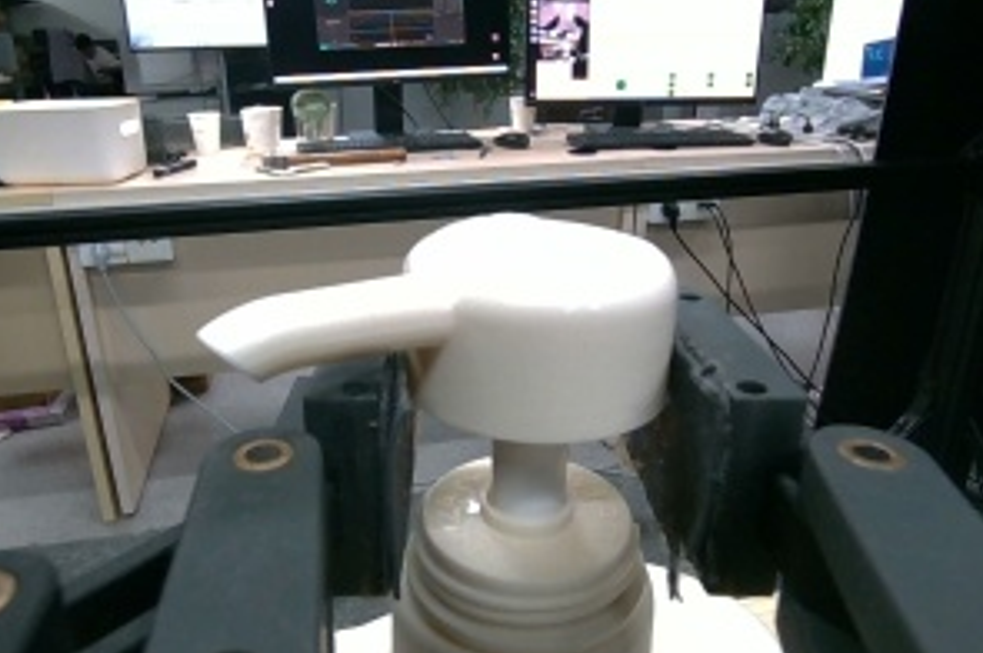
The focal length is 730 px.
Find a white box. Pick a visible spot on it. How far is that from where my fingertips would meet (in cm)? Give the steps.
Where the fingertips would meet: at (523, 332), depth ≈ 11.4 cm
White box: at (64, 141), depth ≈ 136.2 cm
Ahead = object depth − fingertip depth = 136.2 − 11.4 = 124.8 cm
Right of the fingertips ≈ -76.3 cm
Down from the fingertips ≈ -27.9 cm
Distance = √(ahead² + right² + down²) = √(124.8² + (-76.3)² + (-27.9)²) = 148.9 cm
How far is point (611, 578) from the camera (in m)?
0.086
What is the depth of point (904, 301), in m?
1.332
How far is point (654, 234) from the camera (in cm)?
162.5
